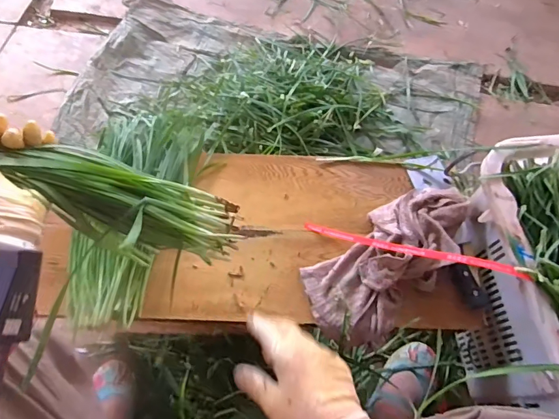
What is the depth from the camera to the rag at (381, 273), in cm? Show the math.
Opposite edges: (318, 324), (469, 202)
True size across the line of sight ≈ 31.5 cm
Size in the image = sqrt((469 - 318)^2 + (324 - 202)^2) = 194 px
Focal length ≈ 420 px
Distance = focal length * true size / size in the image = 420 * 31.5 / 194 = 68.2 cm
